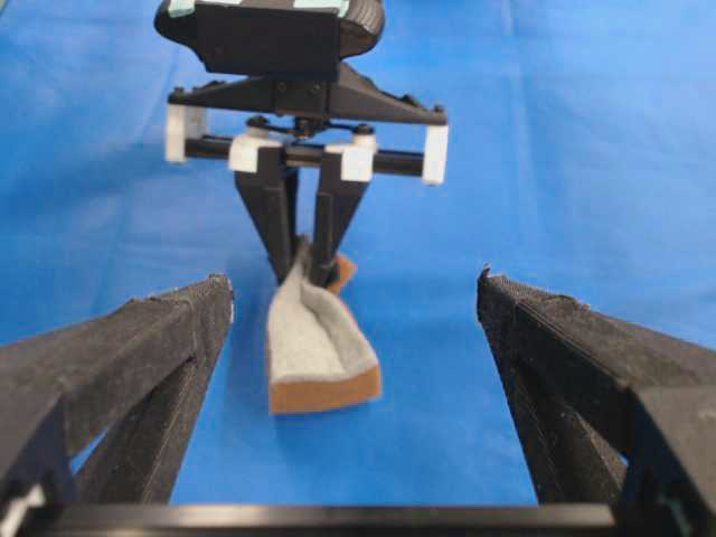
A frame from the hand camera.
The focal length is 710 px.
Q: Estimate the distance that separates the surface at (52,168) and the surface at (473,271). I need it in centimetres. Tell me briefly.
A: Around 28.4 cm.
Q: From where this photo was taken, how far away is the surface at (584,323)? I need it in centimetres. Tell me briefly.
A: Approximately 12.0 cm.
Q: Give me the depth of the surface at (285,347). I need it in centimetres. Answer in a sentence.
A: It's about 35.2 cm away.
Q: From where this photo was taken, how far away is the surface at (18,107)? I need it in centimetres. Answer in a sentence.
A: I'd estimate 50.9 cm.
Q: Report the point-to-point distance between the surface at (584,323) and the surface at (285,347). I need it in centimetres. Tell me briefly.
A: About 24.4 cm.
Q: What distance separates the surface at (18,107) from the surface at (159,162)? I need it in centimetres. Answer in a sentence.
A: That's roughly 12.5 cm.
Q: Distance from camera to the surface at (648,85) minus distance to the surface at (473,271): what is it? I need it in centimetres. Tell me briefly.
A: 8.7 cm.
